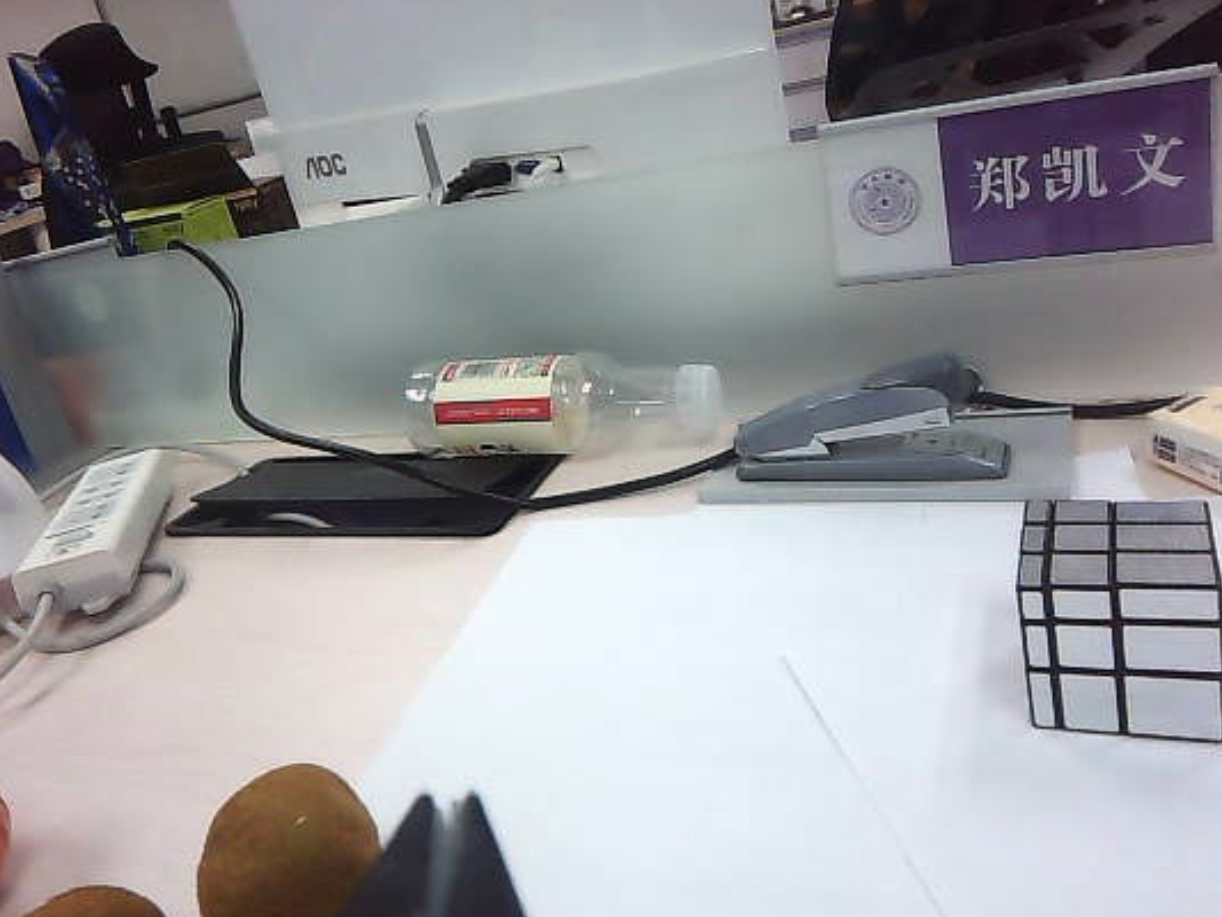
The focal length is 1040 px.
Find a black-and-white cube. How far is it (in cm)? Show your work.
Pixel: (1126, 617)
Endpoints: (1122, 503), (1122, 734)
Size in pixels = 734 - 503 = 231 px
Real size: about 7.7 cm
Distance from the camera = focal length * real size / size in pixels = 1040 * 7.7 / 231 = 34.7 cm
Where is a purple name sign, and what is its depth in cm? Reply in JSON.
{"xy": [1032, 175], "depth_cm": 53.0}
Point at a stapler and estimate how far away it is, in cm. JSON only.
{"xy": [881, 429], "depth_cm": 53.3}
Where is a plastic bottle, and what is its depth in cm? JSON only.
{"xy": [551, 395], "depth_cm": 64.2}
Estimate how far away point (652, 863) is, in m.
0.35
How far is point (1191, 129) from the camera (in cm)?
49.3
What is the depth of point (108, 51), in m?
2.20
